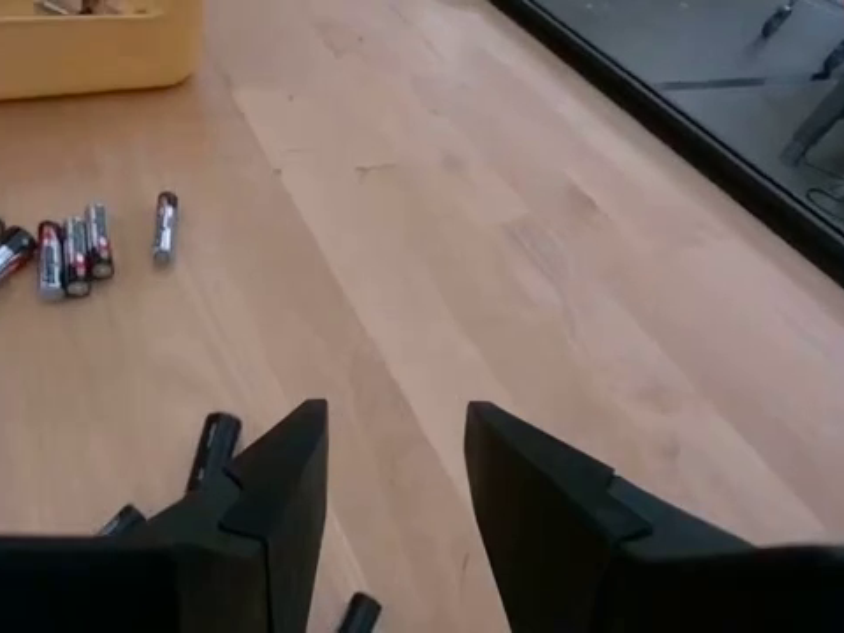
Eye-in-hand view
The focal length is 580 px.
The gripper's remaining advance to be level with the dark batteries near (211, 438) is 8.0 cm.
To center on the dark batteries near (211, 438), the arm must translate left.
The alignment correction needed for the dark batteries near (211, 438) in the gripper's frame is 5.8 cm left and 5.4 cm down.
